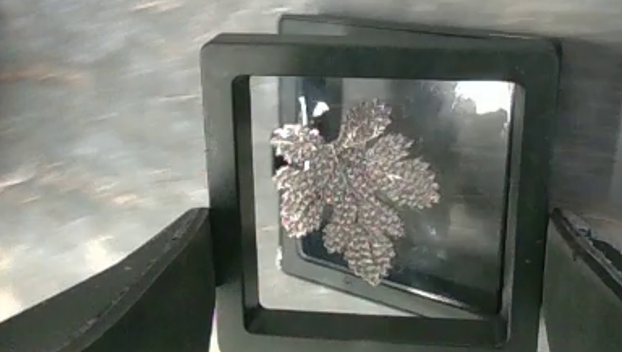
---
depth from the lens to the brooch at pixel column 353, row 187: 163 millimeters
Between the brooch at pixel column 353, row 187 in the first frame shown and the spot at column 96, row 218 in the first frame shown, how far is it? 127 millimeters
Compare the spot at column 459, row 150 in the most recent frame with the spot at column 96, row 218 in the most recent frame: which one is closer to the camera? The spot at column 459, row 150 in the most recent frame
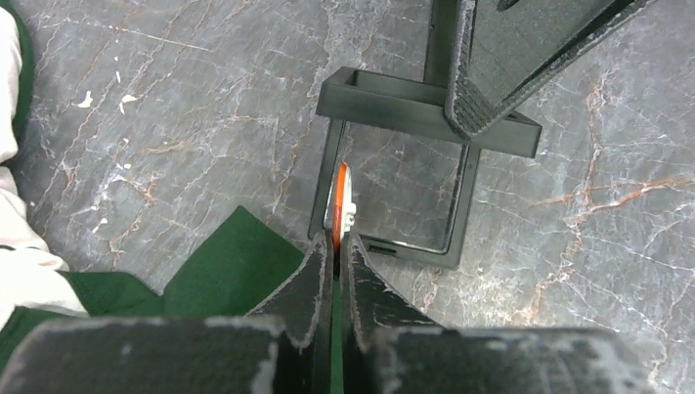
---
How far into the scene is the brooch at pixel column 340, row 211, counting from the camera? 141 millimeters
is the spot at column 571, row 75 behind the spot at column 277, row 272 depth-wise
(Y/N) Y
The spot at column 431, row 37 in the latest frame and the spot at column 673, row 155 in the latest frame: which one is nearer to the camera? The spot at column 431, row 37 in the latest frame
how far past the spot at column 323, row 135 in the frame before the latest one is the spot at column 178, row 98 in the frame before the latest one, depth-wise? 57 millimeters
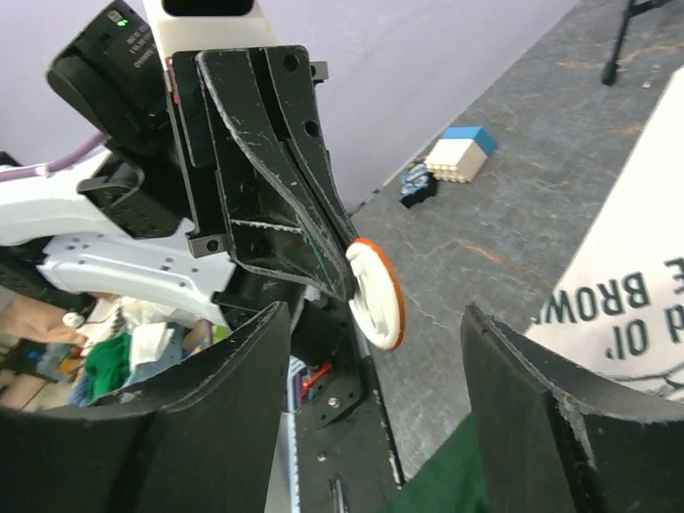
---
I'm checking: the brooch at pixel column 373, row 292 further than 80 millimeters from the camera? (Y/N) Y
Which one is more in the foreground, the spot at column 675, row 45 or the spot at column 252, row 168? The spot at column 252, row 168
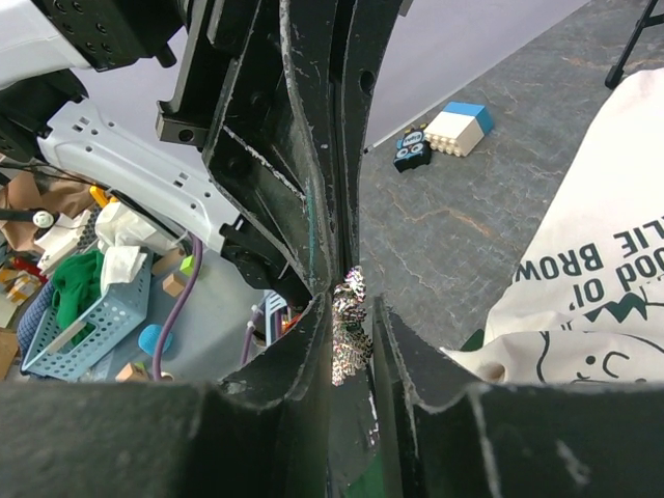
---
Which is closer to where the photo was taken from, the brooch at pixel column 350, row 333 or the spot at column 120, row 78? The brooch at pixel column 350, row 333
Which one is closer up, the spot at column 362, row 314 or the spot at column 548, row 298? The spot at column 362, row 314
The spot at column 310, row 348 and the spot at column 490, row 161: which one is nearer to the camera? The spot at column 310, row 348
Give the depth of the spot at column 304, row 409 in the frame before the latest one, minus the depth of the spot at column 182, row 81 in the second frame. 278 millimeters
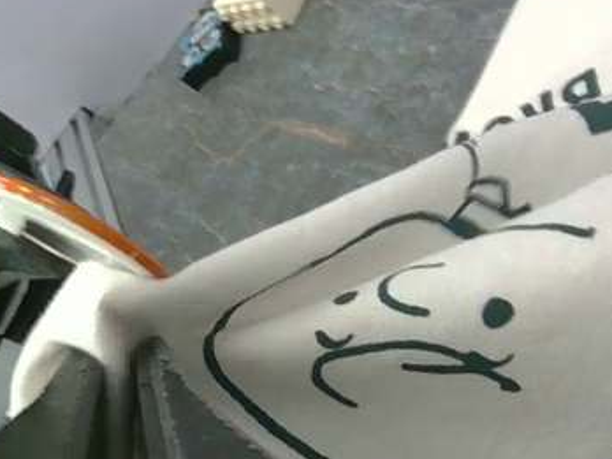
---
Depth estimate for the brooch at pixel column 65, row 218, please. 145 millimeters
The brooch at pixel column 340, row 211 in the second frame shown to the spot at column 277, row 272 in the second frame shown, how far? 58 millimeters
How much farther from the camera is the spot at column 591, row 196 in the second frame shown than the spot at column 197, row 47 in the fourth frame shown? 38 millimeters
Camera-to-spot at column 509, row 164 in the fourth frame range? 500 millimeters
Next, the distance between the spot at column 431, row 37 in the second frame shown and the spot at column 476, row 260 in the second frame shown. 104 millimeters
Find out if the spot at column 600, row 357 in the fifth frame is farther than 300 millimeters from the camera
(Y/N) N
